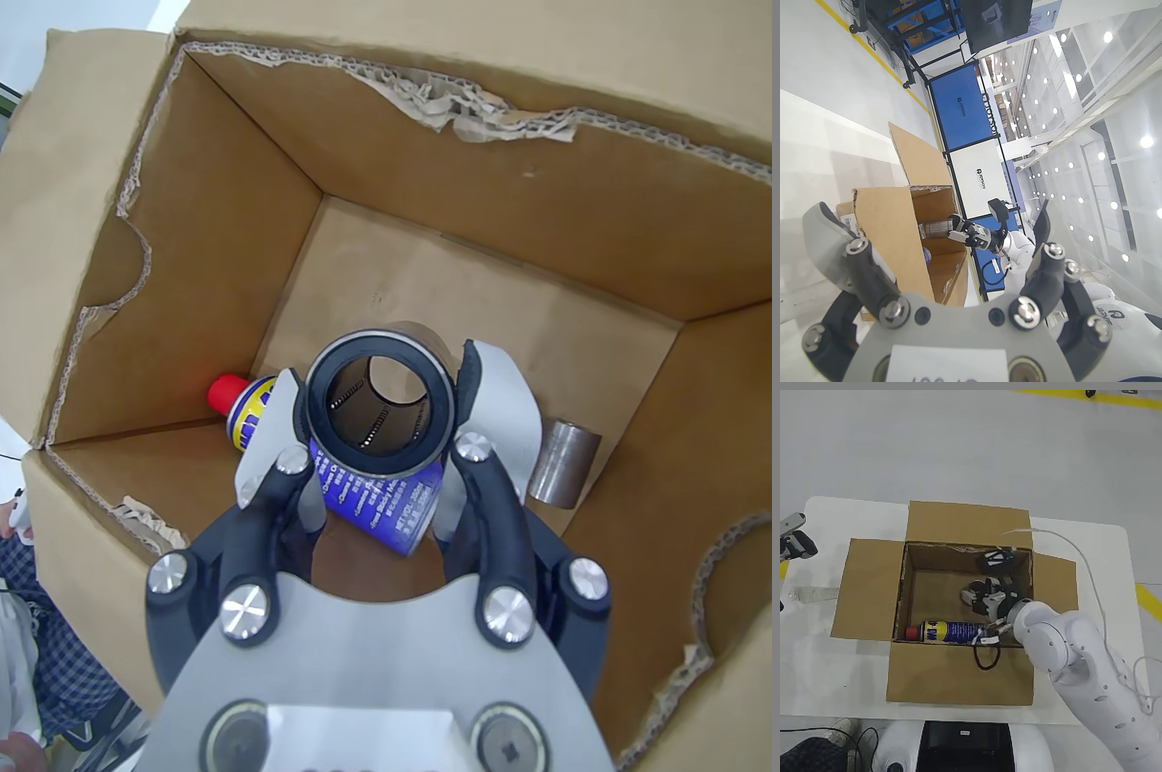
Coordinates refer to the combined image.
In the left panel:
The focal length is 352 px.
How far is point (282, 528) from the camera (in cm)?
7.9
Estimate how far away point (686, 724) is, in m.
0.09
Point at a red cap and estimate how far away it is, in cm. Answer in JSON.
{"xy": [229, 394], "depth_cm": 26.7}
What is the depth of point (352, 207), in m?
0.29
